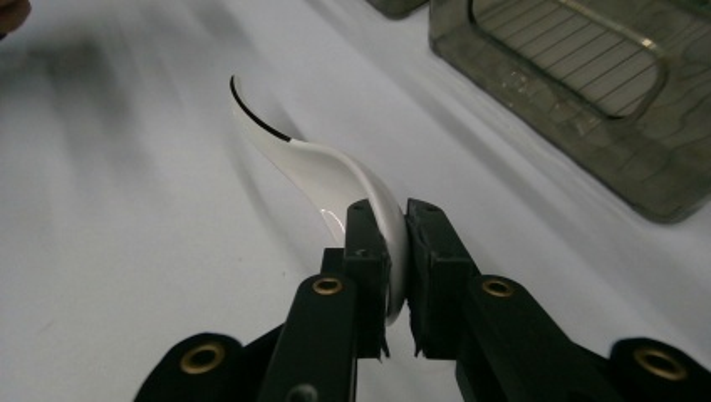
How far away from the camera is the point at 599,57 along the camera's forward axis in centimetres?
18.8

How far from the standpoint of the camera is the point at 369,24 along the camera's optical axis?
22.9 centimetres

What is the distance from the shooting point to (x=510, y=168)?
0.164m

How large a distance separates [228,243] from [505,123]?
0.470ft

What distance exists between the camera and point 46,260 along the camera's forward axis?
0.583 feet

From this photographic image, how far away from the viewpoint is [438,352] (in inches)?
2.91

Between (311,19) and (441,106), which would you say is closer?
(441,106)

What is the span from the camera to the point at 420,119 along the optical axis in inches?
7.29

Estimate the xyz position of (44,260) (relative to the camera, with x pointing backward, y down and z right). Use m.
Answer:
(-0.178, 0.029, -0.153)

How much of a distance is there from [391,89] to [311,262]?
0.343ft

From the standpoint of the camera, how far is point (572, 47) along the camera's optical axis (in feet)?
0.637

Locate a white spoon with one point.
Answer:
[324, 173]

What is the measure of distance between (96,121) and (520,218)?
246 mm

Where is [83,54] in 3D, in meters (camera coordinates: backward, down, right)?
(-0.260, -0.107, -0.195)

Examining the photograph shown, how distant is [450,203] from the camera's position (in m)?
0.160

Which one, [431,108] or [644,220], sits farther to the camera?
[431,108]

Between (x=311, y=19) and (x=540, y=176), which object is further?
(x=311, y=19)

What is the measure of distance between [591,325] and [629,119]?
0.242ft
